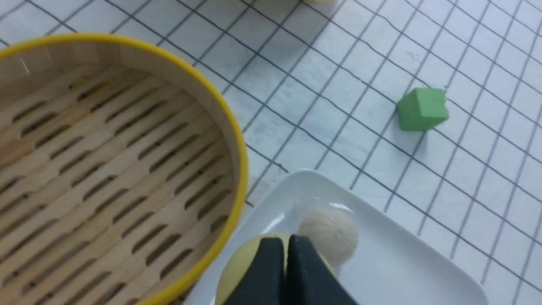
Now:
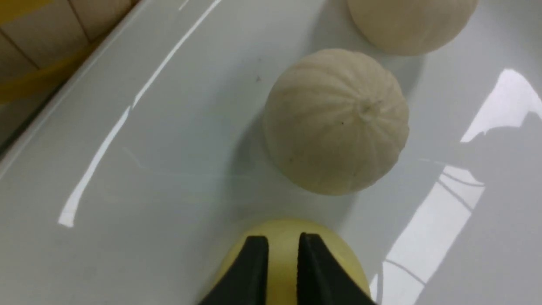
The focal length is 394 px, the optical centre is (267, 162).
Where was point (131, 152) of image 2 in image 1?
out of view
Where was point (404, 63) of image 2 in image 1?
[332, 272]
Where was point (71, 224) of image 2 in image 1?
out of view
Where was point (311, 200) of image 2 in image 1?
out of view
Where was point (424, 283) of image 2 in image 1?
out of view
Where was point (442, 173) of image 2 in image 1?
out of view
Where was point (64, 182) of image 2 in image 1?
out of view
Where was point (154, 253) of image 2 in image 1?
out of view
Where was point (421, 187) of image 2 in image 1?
out of view
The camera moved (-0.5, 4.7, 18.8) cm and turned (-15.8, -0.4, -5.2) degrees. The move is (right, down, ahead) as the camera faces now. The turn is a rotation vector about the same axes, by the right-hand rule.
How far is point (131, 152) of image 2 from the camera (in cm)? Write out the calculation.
Same point in image 1: out of view, so can't triangulate
Estimated depth ≈ 13.8 cm
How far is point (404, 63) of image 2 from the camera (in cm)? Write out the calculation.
Same point in image 1: (332, 272)
Lens distortion: small
With the camera's turn undone = (332, 272) rotated by (15.8, 0.4, 5.2) degrees = (327, 166)
Disparity in y = 166 − 63 = 103 px
Pixels from centre = 166 − 162 = 4 px
Depth = (focal length × move down − pixels from centre × move ahead) / disparity = (394 × 4.7 − 4 × 18.8) / 103 = (1851.8 − 75.2) / 103 = 1776.6 / 103 = 17.2 cm
